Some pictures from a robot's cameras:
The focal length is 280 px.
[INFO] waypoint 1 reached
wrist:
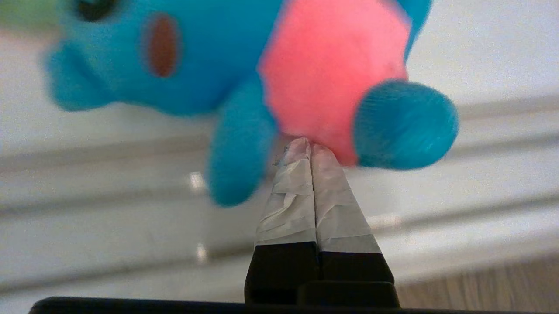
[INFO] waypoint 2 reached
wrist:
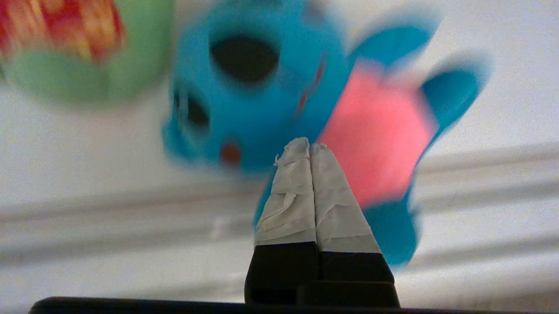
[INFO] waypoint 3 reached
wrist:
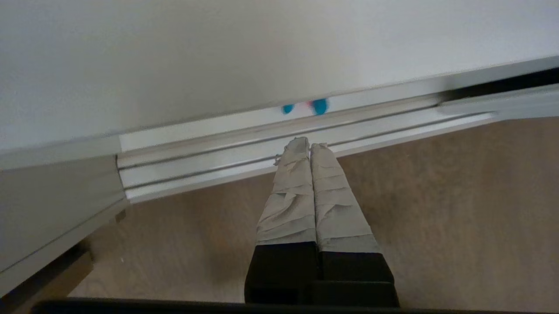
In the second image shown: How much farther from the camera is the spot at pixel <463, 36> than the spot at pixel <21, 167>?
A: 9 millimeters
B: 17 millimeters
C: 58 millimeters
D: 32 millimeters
D
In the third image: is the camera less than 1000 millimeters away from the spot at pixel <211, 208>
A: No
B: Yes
B
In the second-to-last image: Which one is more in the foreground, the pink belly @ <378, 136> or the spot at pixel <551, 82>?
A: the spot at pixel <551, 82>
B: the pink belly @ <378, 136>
B
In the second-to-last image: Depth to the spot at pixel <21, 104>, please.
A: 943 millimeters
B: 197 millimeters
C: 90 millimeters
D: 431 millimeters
B
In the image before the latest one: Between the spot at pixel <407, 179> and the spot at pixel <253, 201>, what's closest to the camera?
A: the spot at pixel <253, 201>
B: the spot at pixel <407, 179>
B
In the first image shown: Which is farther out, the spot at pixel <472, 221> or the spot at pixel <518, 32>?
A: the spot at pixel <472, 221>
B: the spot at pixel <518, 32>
B
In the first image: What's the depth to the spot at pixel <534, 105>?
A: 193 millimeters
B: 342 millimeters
A
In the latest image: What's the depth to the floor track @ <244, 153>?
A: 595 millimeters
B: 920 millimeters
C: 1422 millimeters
A
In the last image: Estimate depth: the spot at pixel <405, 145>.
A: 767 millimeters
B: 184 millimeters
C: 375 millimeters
A
